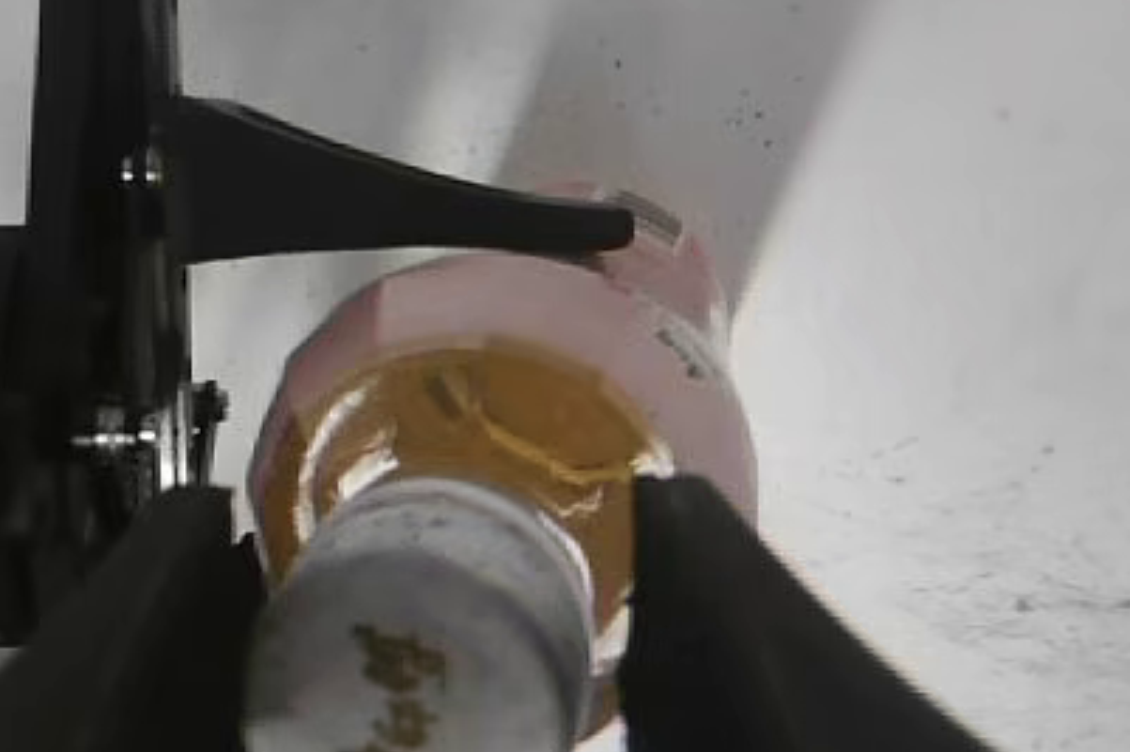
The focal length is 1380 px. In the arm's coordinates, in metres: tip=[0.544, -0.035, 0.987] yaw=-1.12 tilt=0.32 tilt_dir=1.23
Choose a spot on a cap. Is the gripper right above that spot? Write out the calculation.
Cap: at (415, 702)
Where the gripper would land: (438, 583)
Error right in the picture ≈ 0.001 m
Error up in the picture ≈ -0.006 m
Picture right, in the arm's axes = (cos(yaw), sin(yaw)) = (cos(-1.12), sin(-1.12)) = (0.436, -0.900)
Picture up, in the arm's axes = (-sin(yaw), cos(yaw)) = (0.900, 0.436)
Move = error right * picture right + error up * picture up = 0.001 * (0.436, -0.900) + (-0.006) * (0.900, 0.436) = (-0.005, -0.004) m
New position = tip + move = (0.544, -0.035) + (-0.005, -0.004) = (0.539, -0.039) m
Length of the move = sqrt((-0.005)^2 + (-0.004)^2) = 0.006 m
Lined up (within 0.02 m)? 0.006 < 0.02, so yes
